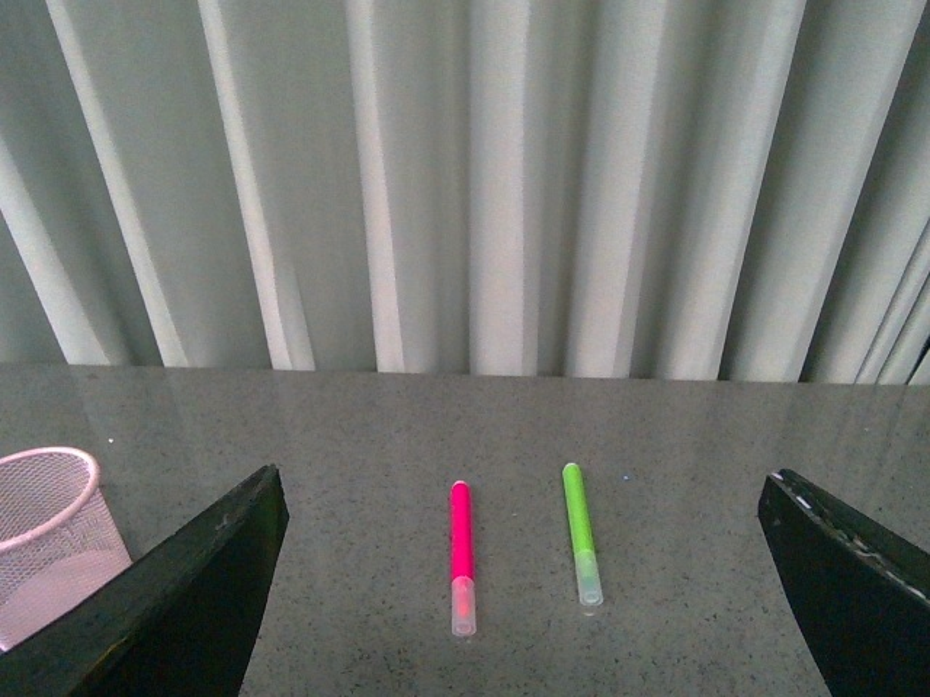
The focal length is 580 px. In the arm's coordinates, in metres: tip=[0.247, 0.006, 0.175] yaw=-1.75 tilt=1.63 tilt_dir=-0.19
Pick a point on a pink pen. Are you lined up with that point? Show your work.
Pink pen: at (459, 497)
Spot straight below the gripper: below the picture
Error right in the picture: about -0.019 m
Error up in the picture: about 0.284 m
Picture right, in the arm's axes = (cos(yaw), sin(yaw)) = (cos(-1.75), sin(-1.75)) = (-0.178, -0.984)
Picture up, in the arm's axes = (-sin(yaw), cos(yaw)) = (0.984, -0.178)
Move = error right * picture right + error up * picture up = -0.019 * (-0.178, -0.984) + 0.284 * (0.984, -0.178) = (0.283, -0.032) m
Target = tip + move = (0.247, 0.006) + (0.283, -0.032) = (0.530, -0.026) m
Length of the move = sqrt(0.283^2 + (-0.032)^2) = 0.285 m
Lined up (within 0.02 m)? 0.285 >= 0.02, so no
